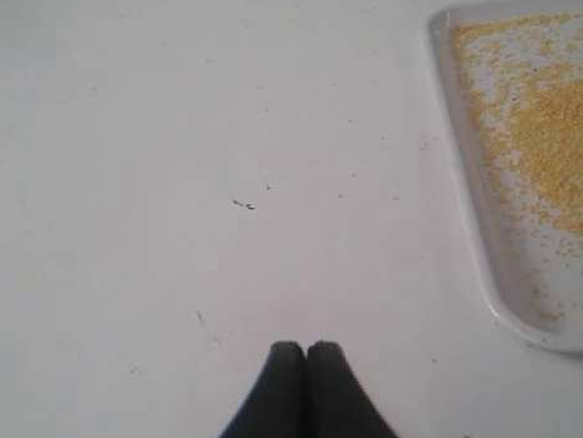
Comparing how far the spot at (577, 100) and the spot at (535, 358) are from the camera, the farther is the spot at (577, 100).
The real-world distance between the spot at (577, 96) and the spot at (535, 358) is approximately 16.6 centimeters.
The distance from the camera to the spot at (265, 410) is 8.9 centimeters.
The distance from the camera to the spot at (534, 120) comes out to 32.9 centimeters.
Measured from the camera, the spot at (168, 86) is 40.4 centimeters away.
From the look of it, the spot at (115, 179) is 34.4 centimeters from the camera.
